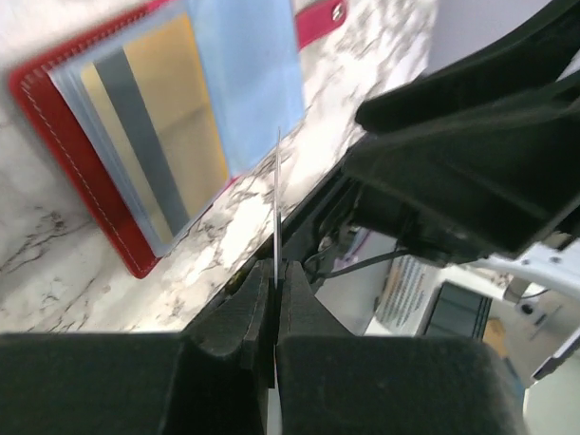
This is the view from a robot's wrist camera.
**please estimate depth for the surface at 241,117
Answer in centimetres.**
~20.0 centimetres.

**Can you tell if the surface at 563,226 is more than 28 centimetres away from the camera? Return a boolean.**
False

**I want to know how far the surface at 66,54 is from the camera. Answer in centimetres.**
~11.9 centimetres.

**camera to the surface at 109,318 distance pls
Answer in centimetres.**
~17.7 centimetres.

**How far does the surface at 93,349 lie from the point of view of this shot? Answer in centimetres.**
~3.3 centimetres.

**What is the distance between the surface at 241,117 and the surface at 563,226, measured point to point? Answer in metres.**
~0.157 metres.

